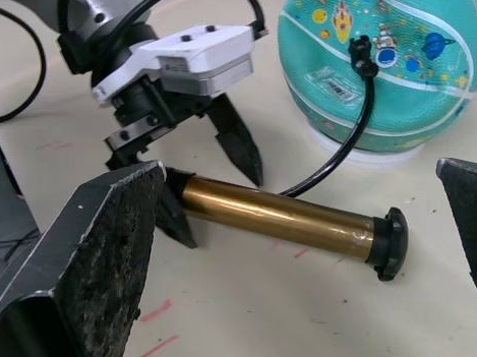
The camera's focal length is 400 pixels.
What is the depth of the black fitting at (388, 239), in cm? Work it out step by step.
Actual size ≈ 4.8 cm
Opposite edges: (382, 281), (394, 207)
Size in pixels = √((394 − 382)² + (281 − 207)²) = 75 px
Depth = focal length × actual size ÷ size in pixels = 400 × 4.8 ÷ 75 = 25.6 cm
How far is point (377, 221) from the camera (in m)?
0.26
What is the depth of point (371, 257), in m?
0.25
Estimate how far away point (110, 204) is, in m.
0.07
